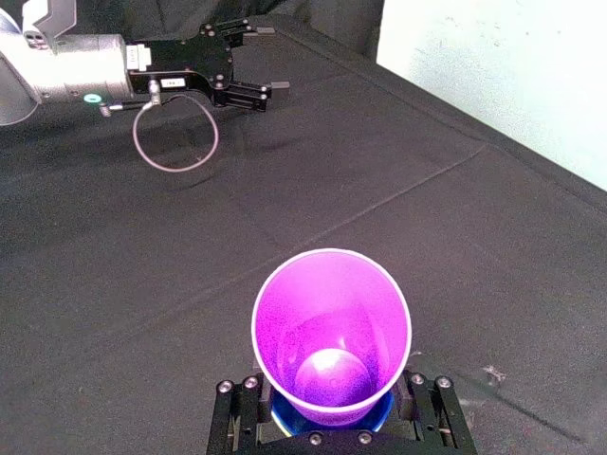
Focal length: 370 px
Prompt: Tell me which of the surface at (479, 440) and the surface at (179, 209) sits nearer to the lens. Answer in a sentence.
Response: I'd say the surface at (479, 440).

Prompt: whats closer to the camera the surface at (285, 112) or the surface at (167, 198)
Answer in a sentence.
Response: That's the surface at (167, 198).

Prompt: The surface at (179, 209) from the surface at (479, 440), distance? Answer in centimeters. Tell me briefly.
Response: Just about 33.3cm.

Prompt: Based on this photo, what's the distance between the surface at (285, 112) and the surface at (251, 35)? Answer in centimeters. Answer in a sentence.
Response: It comes to 14.0cm.

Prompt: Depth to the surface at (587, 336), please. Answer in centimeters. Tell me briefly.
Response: Somewhere near 29.8cm.

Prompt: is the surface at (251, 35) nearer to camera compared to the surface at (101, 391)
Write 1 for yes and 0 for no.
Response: 0

